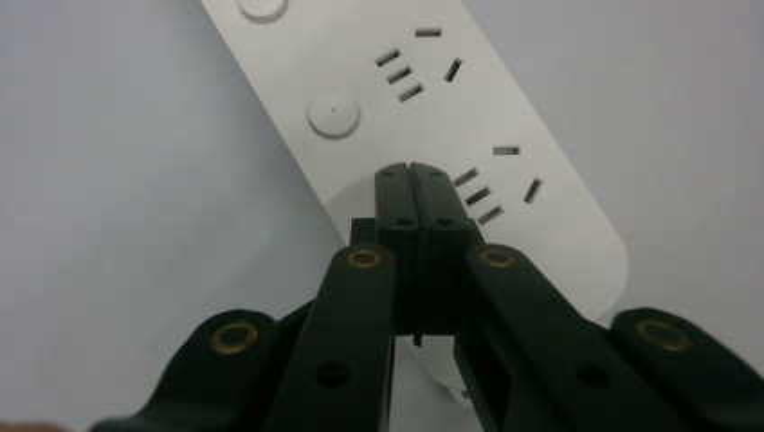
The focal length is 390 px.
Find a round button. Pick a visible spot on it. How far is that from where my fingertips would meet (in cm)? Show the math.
Where the fingertips would meet: at (417, 223), depth ≈ 11.2 cm
Round button: at (334, 114), depth ≈ 11.2 cm
Ahead = object depth - fingertip depth = 11.2 - 11.2 = 0.0 cm
Right of the fingertips ≈ -2.4 cm
Down from the fingertips ≈ -3.1 cm
Distance = sqrt(ahead^2 + right^2 + down^2) = sqrt(0.0^2 + (-2.4)^2 + (-3.1)^2) = 3.9 cm
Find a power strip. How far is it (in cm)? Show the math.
Position in the image: (433, 116)
Edge pixels: (325, 210), (513, 83)
Apparent size = sqrt((513 - 325)^2 + (210 - 83)^2) = 227 px
Real size ≈ 6.6 cm
Depth = focal length * real size / apparent size = 390 * 6.6 / 227 = 11.3 cm
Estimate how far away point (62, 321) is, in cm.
13.8
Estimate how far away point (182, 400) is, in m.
0.050
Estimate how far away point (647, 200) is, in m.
0.142
